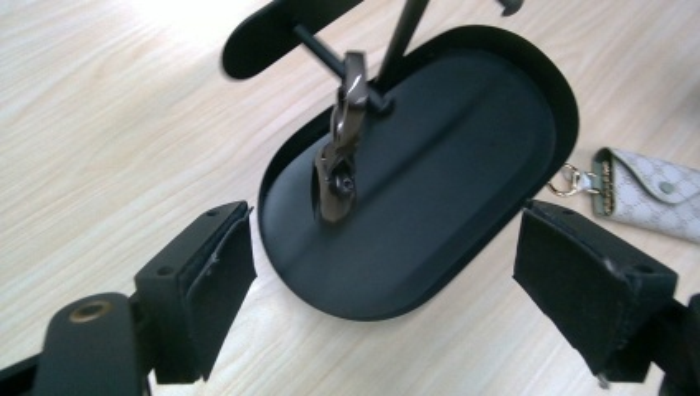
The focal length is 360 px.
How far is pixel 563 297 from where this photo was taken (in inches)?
3.12

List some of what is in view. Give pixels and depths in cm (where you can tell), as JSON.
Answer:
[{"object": "clasp", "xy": [344, 141]}, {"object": "tray", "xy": [438, 235], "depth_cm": 28.2}]

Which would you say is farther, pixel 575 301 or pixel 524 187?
pixel 524 187

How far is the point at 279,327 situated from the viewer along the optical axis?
0.249m

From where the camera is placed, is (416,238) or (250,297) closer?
(250,297)

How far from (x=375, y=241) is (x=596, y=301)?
8.14 inches

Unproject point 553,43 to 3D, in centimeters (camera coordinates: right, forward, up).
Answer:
(20.7, 35.8, 15.5)

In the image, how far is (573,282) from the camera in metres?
0.076

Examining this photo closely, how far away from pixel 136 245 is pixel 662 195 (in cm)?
40.8

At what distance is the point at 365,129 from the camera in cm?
30.0

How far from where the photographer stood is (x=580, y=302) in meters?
0.074

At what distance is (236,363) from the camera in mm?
239

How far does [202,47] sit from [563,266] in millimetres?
320

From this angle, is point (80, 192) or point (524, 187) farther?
point (524, 187)

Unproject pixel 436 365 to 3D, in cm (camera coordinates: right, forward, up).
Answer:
(6.3, 25.4, -12.0)

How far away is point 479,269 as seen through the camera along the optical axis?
0.914 feet

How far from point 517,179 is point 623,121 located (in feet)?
0.451

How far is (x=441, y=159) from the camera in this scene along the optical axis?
301 millimetres
